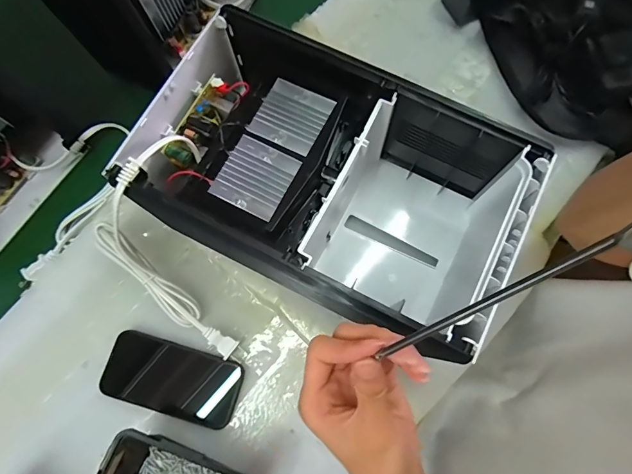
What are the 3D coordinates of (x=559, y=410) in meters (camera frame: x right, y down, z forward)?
(0.234, 0.167, 0.342)

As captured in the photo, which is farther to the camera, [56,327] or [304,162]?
[56,327]

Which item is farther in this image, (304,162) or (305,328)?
(305,328)

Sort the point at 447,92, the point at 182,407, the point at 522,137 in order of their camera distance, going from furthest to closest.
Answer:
the point at 447,92 > the point at 182,407 > the point at 522,137

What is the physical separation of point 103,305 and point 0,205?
198 millimetres

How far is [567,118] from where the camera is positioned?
0.476 m

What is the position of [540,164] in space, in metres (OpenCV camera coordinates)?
(0.202, -0.064, 0.327)

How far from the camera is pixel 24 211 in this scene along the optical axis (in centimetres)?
49.3

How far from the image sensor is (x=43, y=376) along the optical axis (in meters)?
0.435

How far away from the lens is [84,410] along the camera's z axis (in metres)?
0.435

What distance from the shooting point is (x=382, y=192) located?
0.451 metres

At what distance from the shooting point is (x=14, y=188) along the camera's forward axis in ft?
1.630

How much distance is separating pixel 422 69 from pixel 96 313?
1.713ft

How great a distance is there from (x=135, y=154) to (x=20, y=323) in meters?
0.247

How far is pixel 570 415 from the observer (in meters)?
0.325

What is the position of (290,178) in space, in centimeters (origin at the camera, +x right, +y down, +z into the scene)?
(-2.2, -5.3, 34.8)

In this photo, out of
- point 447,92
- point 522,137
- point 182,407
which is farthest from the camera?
point 447,92

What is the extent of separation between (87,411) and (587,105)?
2.329 feet

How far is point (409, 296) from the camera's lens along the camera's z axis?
43.0cm

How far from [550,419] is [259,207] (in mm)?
344

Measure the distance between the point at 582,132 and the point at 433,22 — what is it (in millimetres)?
250

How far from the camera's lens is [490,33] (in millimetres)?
508

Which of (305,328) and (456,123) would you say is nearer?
(456,123)
